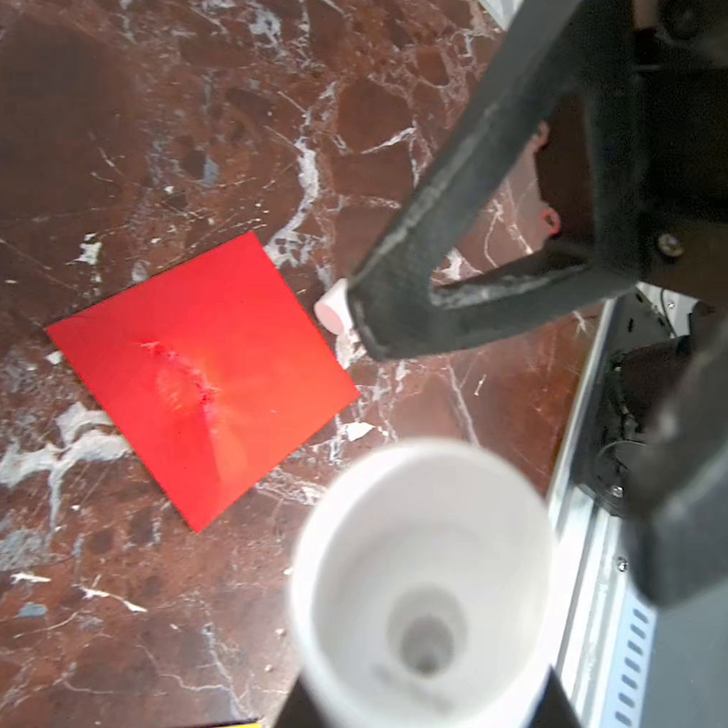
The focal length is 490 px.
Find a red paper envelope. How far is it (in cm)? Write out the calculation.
Location: (212, 373)
Opposite edges: (149, 280), (277, 464)
Size in the image = √((277 − 149)² + (464 − 280)²) = 224 px
Actual size ≈ 10.9 cm
Distance from the camera = focal length × actual size / size in the image = 490 × 10.9 / 224 = 23.8 cm
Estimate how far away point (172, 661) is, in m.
0.214
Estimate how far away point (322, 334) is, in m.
0.292
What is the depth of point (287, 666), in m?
0.084
